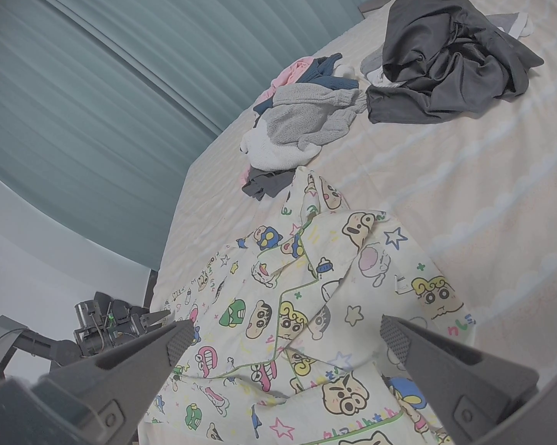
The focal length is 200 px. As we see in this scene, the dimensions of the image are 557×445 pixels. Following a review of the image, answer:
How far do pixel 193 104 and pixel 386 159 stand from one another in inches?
50.98

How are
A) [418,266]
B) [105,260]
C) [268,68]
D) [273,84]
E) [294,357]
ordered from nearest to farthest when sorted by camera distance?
[418,266], [294,357], [273,84], [268,68], [105,260]

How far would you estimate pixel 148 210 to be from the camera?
5.134 feet

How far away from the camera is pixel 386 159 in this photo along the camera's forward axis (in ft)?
0.83

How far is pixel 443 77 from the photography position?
0.635 feet

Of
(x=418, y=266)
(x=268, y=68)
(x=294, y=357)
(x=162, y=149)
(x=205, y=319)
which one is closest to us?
(x=418, y=266)

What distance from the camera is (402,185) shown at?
0.22 metres

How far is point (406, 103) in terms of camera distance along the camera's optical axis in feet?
0.88

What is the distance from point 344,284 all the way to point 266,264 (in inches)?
4.52

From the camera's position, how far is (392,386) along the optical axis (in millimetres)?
112

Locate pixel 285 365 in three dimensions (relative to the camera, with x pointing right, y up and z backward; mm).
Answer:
(8, -162, -195)

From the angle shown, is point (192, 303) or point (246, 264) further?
point (192, 303)

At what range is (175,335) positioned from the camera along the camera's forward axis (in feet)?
0.24

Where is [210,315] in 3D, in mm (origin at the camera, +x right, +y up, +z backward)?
(-118, -160, -315)

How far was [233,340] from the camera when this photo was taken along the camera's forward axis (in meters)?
0.26

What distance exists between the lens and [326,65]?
1.150 ft

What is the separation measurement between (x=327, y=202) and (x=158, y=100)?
1.38m

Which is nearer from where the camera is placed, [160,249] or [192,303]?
[192,303]

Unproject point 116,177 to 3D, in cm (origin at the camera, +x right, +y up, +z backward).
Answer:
(-128.4, 35.7, -128.5)

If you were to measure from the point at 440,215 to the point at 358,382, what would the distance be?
0.590ft

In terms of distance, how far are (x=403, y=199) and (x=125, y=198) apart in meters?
1.89

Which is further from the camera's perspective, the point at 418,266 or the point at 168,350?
the point at 418,266

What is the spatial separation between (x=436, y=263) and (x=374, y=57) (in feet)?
1.45
